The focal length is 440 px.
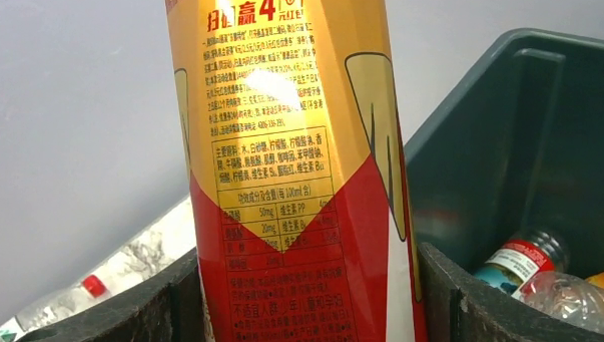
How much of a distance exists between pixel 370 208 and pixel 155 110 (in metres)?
0.665

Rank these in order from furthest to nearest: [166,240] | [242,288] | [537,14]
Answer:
[166,240]
[537,14]
[242,288]

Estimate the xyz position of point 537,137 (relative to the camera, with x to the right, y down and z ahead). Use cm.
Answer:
(21.6, -3.1, 38.3)

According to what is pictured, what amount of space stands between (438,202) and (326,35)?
0.238 meters

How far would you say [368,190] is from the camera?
0.102m

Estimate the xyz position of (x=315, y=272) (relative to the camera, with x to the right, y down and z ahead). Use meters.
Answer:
(0.003, 0.023, 0.097)

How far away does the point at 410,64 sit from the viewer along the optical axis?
58.1cm

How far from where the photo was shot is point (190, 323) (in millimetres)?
110

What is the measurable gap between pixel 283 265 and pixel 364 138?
35 mm

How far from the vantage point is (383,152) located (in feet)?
0.346

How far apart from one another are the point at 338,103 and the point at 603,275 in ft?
1.424

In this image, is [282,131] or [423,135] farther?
[423,135]

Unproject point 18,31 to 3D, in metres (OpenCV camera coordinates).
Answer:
(-0.331, -0.163, 0.544)

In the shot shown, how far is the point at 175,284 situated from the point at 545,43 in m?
0.340

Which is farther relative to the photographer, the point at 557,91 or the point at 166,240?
the point at 166,240

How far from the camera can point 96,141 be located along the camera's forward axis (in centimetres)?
66.2

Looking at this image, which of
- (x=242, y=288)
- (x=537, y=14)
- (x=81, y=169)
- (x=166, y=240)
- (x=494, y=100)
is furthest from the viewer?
(x=166, y=240)

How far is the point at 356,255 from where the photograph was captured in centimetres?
9.8

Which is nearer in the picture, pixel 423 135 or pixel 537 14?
pixel 423 135

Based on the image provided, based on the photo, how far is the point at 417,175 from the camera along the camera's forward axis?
27.6cm

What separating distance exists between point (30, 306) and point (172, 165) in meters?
0.304

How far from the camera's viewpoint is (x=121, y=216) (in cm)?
74.2

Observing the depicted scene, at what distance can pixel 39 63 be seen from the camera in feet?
1.875
